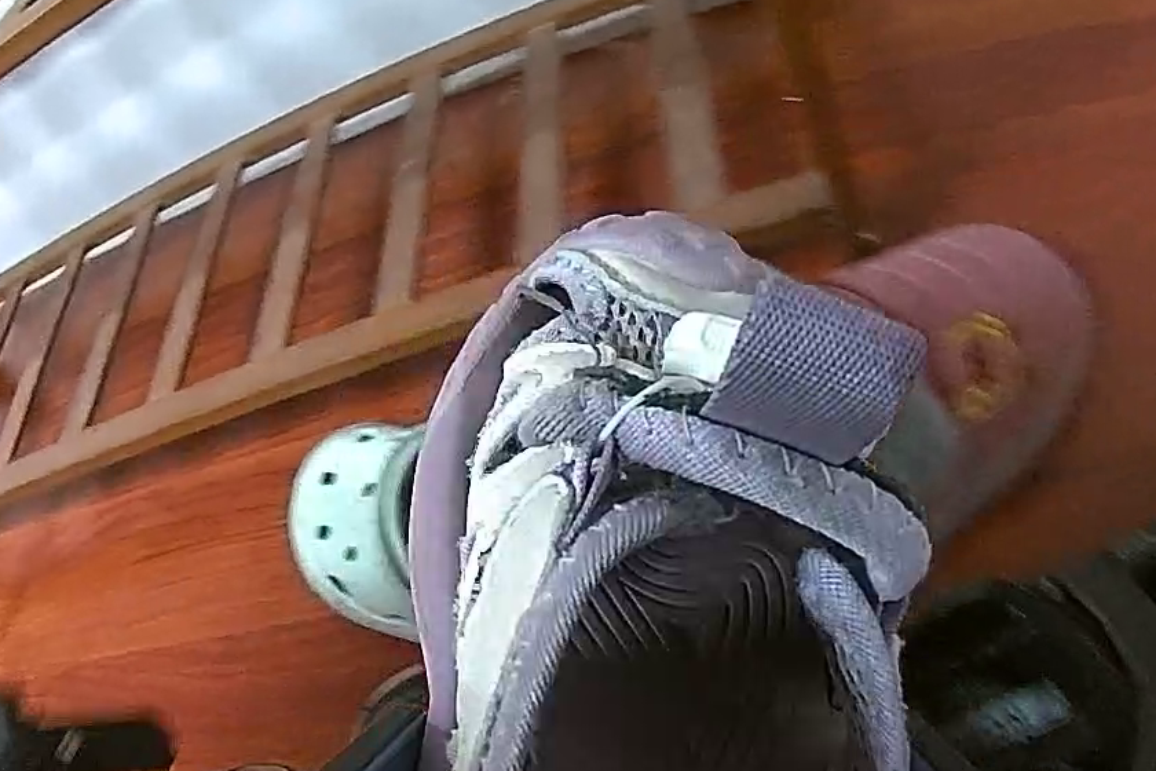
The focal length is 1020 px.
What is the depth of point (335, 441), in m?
0.408
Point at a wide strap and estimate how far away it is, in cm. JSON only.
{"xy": [820, 371], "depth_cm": 9.0}
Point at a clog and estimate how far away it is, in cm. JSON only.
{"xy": [351, 523], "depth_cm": 38.6}
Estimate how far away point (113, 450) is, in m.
0.457
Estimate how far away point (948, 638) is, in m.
0.247
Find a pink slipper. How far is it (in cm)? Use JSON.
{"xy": [991, 372], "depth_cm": 30.9}
